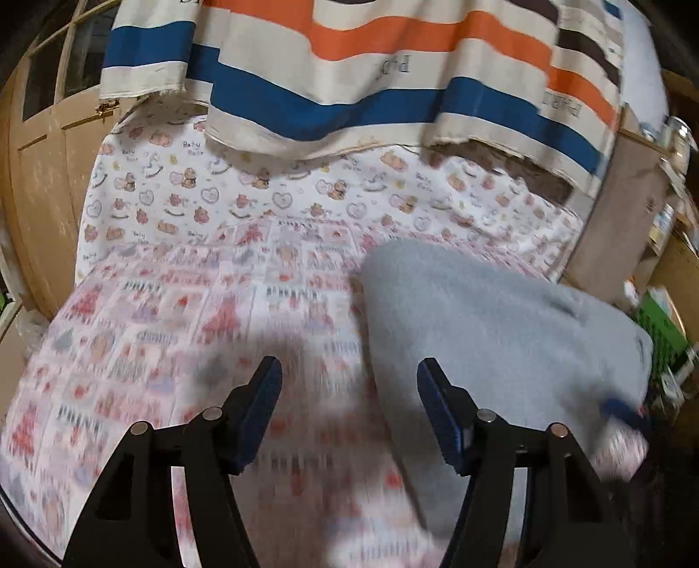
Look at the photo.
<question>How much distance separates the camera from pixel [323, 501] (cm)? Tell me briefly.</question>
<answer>Relative to the camera, pixel [323, 501] sits at a depth of 12.2 centimeters.</answer>
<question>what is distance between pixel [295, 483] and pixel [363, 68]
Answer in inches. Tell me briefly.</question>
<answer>As the crow flies, pixel [295, 483] to pixel [363, 68] is 16.9 inches.</answer>
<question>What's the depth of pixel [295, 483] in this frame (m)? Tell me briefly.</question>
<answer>The range from the camera to pixel [295, 483] is 0.128 meters.</answer>
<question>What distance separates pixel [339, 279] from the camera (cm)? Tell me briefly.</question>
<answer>The camera sees pixel [339, 279] at a depth of 30.4 centimeters.</answer>
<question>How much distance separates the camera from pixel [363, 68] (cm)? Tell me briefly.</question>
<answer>The camera is separated from pixel [363, 68] by 26.0 centimeters.</answer>
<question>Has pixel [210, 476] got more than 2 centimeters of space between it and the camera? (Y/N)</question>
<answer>Y</answer>
